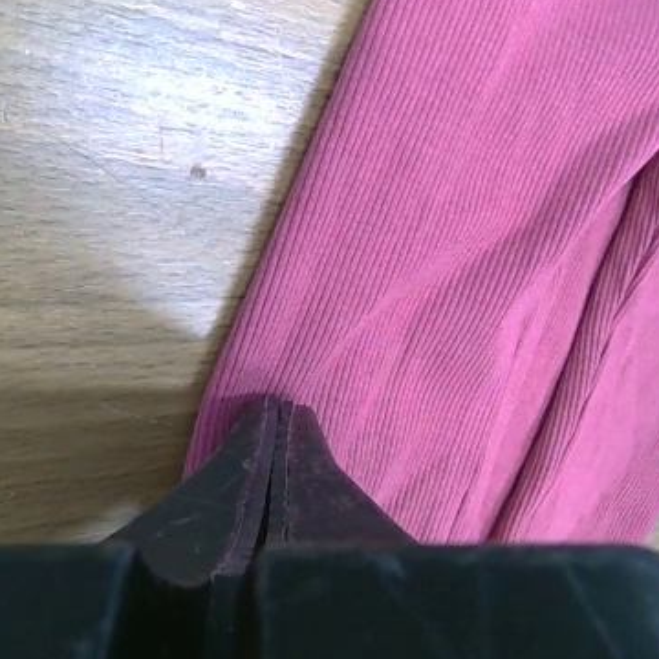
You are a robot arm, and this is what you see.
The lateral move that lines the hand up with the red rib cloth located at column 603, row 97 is 7.7 cm right.
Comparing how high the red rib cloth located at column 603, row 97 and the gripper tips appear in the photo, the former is higher.
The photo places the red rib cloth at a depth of 17.1 cm.
